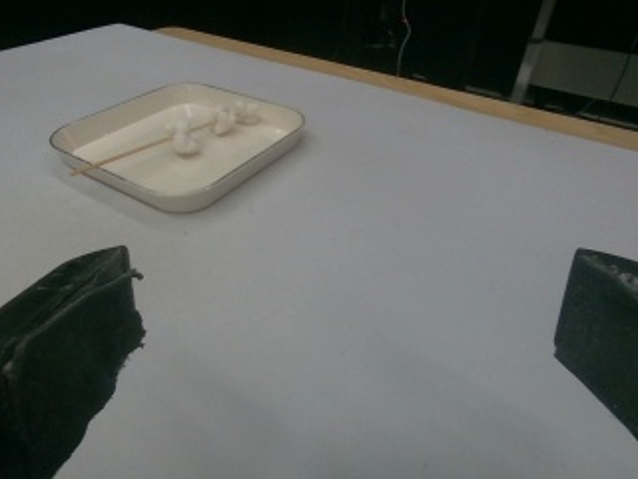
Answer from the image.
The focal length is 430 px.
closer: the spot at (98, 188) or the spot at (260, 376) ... The spot at (260, 376).
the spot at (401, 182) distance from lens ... 12.1 inches.
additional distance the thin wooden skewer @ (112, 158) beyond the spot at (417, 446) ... 5.8 inches.
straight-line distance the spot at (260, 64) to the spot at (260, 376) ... 16.3 inches.
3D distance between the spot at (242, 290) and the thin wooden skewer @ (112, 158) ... 6.6 inches.
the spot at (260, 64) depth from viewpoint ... 19.7 inches.
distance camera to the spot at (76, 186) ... 11.4 inches.
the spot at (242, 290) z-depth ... 8.7 inches.
